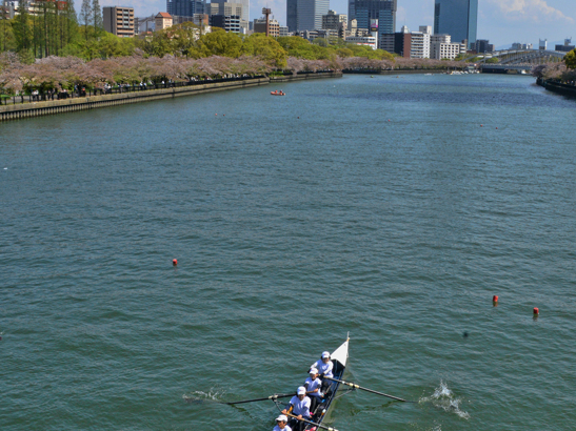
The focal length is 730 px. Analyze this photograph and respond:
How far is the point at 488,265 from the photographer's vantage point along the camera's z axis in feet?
104

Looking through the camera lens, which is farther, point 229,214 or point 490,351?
point 229,214

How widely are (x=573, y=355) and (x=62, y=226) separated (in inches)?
1038

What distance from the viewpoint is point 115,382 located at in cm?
2217

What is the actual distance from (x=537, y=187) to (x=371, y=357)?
30442 millimetres

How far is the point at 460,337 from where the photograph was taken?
2437 cm

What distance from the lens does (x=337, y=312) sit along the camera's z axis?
26.7 metres

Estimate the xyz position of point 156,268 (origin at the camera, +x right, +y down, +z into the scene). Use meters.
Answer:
(-5.56, 2.29, 31.75)

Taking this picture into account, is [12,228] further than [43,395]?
Yes

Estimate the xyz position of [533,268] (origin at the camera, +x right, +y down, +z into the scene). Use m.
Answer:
(10.85, 2.35, 31.15)

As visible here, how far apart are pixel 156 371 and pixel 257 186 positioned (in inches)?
1073

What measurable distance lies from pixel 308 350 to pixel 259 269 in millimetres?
8225

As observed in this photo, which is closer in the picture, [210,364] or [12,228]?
[210,364]

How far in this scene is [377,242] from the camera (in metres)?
35.6

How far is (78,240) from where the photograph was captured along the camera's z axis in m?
36.2

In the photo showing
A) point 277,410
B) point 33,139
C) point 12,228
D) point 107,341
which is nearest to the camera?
point 277,410

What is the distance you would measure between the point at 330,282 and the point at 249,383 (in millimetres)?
8804

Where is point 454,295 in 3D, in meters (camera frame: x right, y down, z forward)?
(6.58, 3.19, 28.15)

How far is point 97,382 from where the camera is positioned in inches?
876

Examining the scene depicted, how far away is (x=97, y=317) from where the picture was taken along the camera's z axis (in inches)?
1051

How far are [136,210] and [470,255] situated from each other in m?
19.2

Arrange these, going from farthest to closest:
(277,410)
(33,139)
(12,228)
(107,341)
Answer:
(33,139), (12,228), (107,341), (277,410)

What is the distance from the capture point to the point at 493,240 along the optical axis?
35.9 meters
